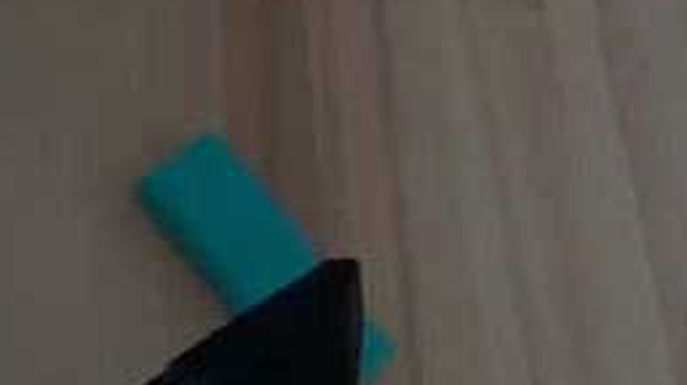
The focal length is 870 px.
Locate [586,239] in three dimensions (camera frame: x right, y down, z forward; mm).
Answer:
(81, 15, 279)

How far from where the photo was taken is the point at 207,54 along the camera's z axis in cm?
24.8

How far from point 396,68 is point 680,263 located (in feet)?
0.394

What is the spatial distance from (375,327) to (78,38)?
10.9cm

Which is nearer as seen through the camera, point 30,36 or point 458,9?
point 30,36

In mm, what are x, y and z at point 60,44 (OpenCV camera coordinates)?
(-73, -39, 234)

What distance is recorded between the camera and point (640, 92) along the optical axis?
0.306 metres

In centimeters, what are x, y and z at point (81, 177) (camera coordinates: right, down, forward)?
(-6.5, -0.4, 22.7)

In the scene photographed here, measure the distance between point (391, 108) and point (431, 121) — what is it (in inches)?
0.55

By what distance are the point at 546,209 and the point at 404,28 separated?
2.93 inches

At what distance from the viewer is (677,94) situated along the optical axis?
31.3cm

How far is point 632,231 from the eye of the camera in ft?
0.940

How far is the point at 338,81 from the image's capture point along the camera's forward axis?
26.1 centimetres

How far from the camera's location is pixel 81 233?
223 millimetres

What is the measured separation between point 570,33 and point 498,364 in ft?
0.404

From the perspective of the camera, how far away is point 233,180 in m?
0.228

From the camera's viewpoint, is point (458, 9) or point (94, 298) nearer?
point (94, 298)

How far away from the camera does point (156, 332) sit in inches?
8.77

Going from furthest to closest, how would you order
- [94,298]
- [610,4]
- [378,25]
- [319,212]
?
1. [610,4]
2. [378,25]
3. [319,212]
4. [94,298]

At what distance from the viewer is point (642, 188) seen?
29.3 centimetres

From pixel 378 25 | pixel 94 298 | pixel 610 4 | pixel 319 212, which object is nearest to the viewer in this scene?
pixel 94 298

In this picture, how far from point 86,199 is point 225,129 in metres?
0.041

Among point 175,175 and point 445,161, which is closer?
point 175,175
